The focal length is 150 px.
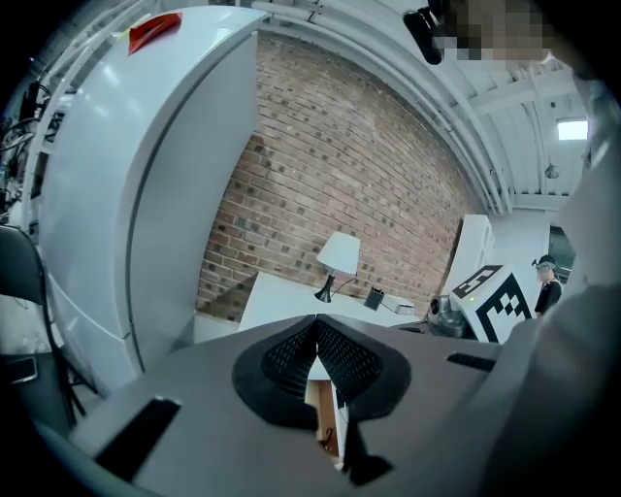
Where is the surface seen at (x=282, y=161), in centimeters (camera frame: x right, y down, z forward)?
(-15.5, -46.0, 73.8)

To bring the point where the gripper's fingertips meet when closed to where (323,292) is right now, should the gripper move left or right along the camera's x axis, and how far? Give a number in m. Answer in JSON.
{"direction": "right", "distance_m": 0.059}

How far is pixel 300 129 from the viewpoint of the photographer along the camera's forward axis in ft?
2.383

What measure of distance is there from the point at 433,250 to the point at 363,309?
0.980 metres

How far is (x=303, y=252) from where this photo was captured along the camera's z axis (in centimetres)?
85.1

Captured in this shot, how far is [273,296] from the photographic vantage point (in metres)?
0.596

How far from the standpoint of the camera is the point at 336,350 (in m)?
0.080

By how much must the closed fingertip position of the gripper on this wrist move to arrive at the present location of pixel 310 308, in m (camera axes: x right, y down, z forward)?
(-0.008, 0.231, 0.514)

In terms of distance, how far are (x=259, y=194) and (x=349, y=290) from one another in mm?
840

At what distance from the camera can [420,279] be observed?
1.176 meters

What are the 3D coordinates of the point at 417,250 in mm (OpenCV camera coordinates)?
(923, 54, 1102)

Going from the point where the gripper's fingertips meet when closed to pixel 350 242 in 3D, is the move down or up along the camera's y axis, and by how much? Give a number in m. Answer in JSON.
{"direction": "up", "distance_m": 0.066}

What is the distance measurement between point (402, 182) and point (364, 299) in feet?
3.069

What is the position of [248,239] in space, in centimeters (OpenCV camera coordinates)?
(-33.8, -3.0, 76.1)

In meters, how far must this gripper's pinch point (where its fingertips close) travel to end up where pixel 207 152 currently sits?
0.516

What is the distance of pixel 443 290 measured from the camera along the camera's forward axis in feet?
4.262

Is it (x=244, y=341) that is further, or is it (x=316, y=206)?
(x=316, y=206)

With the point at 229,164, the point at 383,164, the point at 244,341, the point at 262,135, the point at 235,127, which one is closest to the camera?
the point at 244,341

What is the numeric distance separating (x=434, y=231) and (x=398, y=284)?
62.8 cm

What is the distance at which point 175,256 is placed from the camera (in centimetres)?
37.5

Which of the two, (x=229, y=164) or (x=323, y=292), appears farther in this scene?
(x=323, y=292)

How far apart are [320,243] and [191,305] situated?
80.9cm

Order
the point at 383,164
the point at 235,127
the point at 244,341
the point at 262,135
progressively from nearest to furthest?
the point at 244,341 → the point at 235,127 → the point at 262,135 → the point at 383,164

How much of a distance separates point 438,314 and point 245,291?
88.0 cm

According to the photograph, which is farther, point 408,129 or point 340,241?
point 408,129

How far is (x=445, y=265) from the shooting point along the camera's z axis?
128.2 centimetres

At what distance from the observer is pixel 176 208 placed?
309 millimetres
